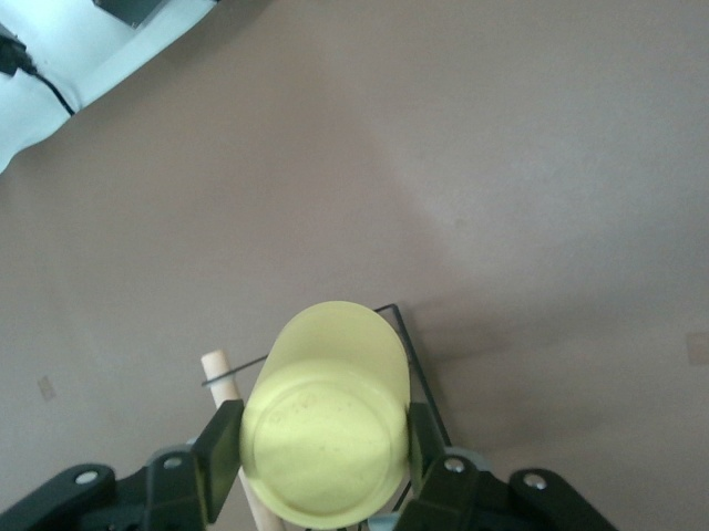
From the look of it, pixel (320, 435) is 0.136 m from the camera.
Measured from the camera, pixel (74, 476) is 0.104 m away.
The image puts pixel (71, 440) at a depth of 0.523 m.
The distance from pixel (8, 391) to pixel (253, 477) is 0.607 m.
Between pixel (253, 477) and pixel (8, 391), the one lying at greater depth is pixel (8, 391).
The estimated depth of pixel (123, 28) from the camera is 0.469 m.
